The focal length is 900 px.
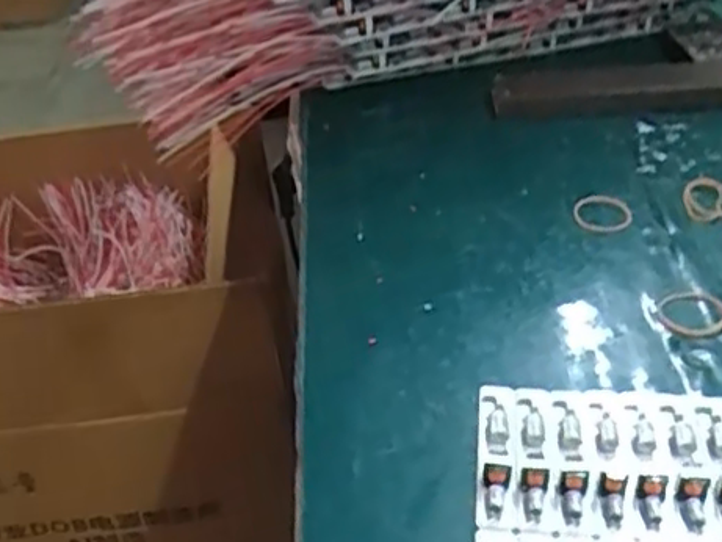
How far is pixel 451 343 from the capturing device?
1.407 feet

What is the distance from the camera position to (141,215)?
3.428ft

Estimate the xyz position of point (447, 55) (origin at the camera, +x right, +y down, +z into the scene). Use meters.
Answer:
(0.060, -0.149, 0.628)

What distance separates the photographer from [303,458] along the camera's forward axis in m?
0.390

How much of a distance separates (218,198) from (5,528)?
45.7cm

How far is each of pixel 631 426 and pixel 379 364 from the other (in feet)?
0.377

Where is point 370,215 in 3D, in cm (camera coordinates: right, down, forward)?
(0.5, -3.3, 53.2)

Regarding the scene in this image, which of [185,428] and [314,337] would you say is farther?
[185,428]

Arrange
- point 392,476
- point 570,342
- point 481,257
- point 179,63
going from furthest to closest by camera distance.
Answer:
1. point 179,63
2. point 481,257
3. point 570,342
4. point 392,476

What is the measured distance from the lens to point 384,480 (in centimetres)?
37.1

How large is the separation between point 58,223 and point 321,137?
0.601 metres

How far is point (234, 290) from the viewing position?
2.606ft

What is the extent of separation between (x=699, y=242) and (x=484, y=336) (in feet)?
0.430

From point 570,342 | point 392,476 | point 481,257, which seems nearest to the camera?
point 392,476

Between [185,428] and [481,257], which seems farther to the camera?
[185,428]

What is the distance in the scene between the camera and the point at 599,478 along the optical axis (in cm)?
35.9

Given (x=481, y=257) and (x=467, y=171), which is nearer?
(x=481, y=257)

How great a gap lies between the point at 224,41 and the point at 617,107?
257 mm

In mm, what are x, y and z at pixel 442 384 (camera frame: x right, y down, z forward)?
(37, 52, 412)

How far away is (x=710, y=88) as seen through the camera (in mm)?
571

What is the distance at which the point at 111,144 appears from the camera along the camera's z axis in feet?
3.483

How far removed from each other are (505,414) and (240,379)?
491 millimetres

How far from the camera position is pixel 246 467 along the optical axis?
0.943m
